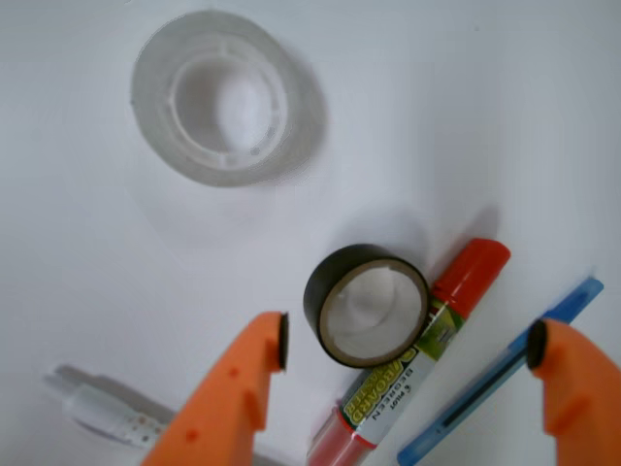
Q: How far do you reckon the spot at pixel (506, 76) is from the spot at pixel (480, 443)? Report lengths in cm.
A: 20.0 centimeters.
Q: How far do you reckon the spot at pixel (462, 296) is from the spot at pixel (265, 230)? Report lengths in cm.
A: 8.6 centimeters.
Q: How far do you reckon the spot at pixel (104, 398) is from the spot at pixel (488, 213)? Report lengths in cm.
A: 17.1 centimeters.
Q: For this image, determine the depth of the spot at pixel (396, 317). Report lengths in cm.
A: 14.4 centimeters.
Q: Compute the depth of the spot at pixel (506, 76) in camera coordinates. Report lengths in cm.
A: 14.2 centimeters.
